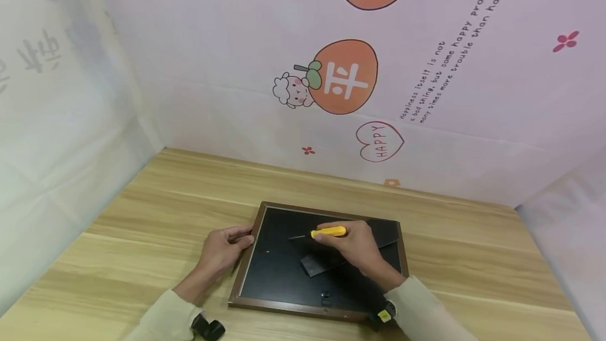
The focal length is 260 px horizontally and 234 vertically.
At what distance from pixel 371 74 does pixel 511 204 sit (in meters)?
0.609

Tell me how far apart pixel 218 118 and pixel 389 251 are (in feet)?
1.671

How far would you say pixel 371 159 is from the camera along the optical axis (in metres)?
0.645

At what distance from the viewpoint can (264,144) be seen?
67.1 centimetres

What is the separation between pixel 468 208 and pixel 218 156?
0.698 meters

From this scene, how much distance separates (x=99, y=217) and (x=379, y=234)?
23.68 inches

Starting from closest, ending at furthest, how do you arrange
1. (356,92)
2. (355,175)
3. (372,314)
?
(372,314) < (356,92) < (355,175)

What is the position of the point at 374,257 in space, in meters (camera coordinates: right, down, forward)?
(0.115, 0.156, 0.412)

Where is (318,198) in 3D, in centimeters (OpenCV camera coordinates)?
(3.6, 7.6, 62.7)

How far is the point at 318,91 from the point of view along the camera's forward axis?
514mm

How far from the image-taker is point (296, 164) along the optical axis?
0.712 m

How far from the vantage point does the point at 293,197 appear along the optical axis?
24.57 inches

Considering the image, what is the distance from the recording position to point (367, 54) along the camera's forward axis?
1.454ft

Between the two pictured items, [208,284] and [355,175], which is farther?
[355,175]

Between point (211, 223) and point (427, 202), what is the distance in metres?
0.538

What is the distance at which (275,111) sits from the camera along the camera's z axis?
574mm

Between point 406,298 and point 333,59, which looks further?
point 333,59

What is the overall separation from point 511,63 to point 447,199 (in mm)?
407

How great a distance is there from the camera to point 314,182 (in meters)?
0.686

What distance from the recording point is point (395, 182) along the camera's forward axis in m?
0.713

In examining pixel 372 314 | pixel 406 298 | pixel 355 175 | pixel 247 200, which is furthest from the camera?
pixel 355 175

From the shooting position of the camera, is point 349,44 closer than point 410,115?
Yes

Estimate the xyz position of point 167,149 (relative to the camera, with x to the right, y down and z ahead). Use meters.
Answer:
(-0.364, -0.062, 0.722)
